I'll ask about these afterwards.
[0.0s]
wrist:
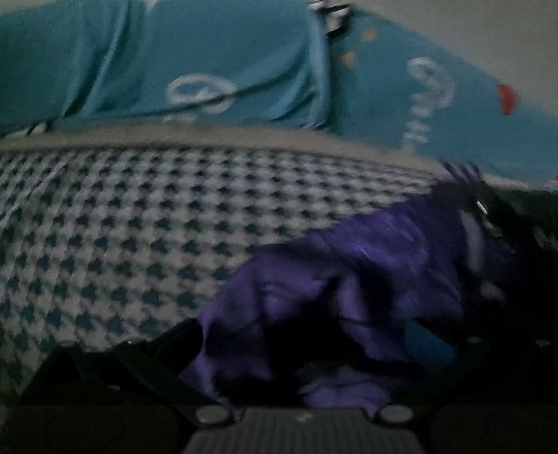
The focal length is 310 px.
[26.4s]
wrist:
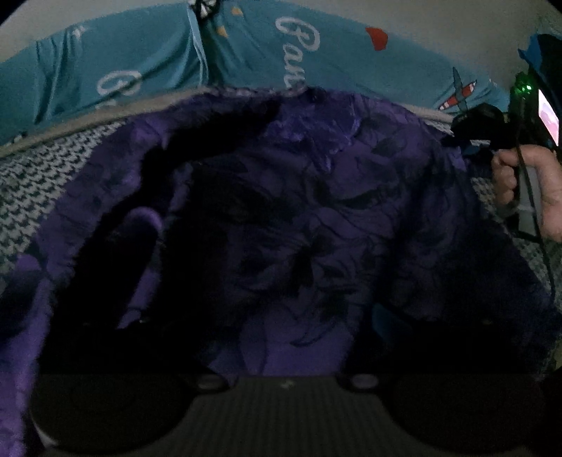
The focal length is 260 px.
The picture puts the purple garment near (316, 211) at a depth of 22.4 cm.
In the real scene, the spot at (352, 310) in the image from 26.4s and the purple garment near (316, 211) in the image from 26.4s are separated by 9.3 cm, point to point.
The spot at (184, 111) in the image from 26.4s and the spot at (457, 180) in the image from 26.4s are 34.7 cm apart.
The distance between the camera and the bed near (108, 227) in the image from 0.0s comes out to 20.3 cm.
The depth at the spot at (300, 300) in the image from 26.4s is 16.9 cm.
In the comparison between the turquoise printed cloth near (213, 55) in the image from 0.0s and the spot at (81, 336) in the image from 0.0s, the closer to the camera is the spot at (81, 336) in the image from 0.0s.
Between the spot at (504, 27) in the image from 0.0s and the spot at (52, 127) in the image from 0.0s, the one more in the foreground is the spot at (52, 127) in the image from 0.0s.
